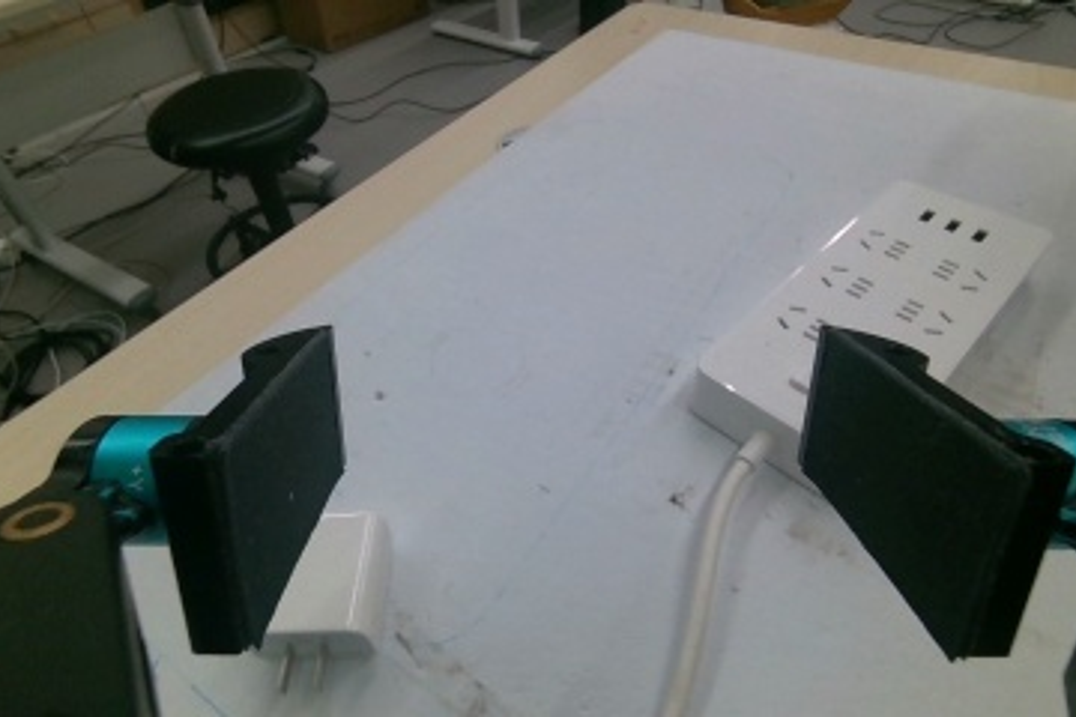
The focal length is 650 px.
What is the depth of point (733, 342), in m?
0.302
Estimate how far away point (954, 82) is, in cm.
55.6
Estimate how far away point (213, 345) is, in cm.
37.6
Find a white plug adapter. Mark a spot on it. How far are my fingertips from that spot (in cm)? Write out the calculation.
Where the fingertips would meet: pixel (573, 395), depth: about 11.2 cm
White plug adapter: pixel (327, 619), depth: about 22.5 cm
Forward = object depth - fingertip depth = 22.5 - 11.2 = 11.3 cm
Right of the fingertips: about -7.5 cm
Down from the fingertips: about 8.5 cm
Total distance = sqrt(forward^2 + right^2 + down^2) = sqrt(11.3^2 + (-7.5)^2 + 8.5^2) = 16.0 cm
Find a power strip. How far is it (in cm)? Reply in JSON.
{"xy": [913, 279], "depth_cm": 32.6}
